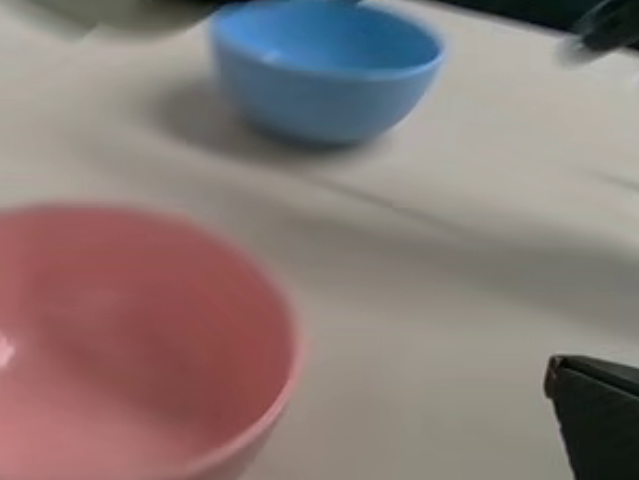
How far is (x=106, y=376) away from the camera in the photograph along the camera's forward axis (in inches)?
11.37

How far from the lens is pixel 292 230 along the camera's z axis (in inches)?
15.87

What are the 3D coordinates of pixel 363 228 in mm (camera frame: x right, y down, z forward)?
(20, -5, 415)

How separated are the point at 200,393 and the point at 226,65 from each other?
241 millimetres

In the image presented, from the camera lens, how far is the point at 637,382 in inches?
3.58

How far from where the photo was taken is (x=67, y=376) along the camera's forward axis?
28.7 cm

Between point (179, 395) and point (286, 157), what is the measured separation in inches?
8.16

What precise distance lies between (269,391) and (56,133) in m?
0.250

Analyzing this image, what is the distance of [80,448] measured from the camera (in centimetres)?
26.1

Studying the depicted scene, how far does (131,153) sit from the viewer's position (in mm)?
445

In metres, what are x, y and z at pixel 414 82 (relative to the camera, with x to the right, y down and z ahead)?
(0.049, -0.083, 0.470)

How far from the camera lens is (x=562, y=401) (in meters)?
0.105

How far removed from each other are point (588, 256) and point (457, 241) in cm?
6.3

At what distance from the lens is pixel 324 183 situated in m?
0.447

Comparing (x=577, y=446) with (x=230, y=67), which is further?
(x=230, y=67)

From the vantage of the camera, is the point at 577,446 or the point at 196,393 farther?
the point at 196,393
